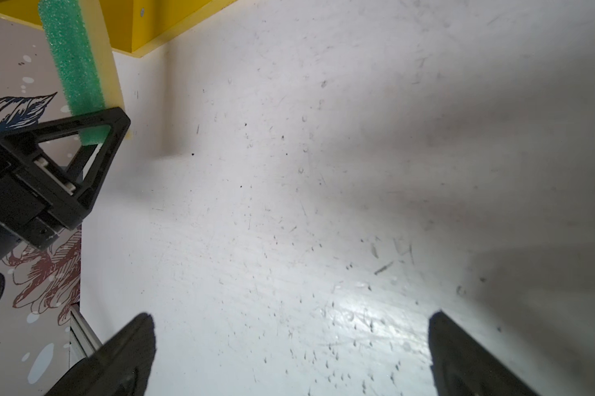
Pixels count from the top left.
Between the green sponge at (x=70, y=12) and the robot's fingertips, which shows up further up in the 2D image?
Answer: the green sponge at (x=70, y=12)
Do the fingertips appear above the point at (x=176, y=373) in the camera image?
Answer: yes
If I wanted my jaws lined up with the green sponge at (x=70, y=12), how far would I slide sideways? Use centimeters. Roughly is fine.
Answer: left: 16
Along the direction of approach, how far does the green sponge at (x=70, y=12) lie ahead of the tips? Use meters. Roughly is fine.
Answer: 0.16
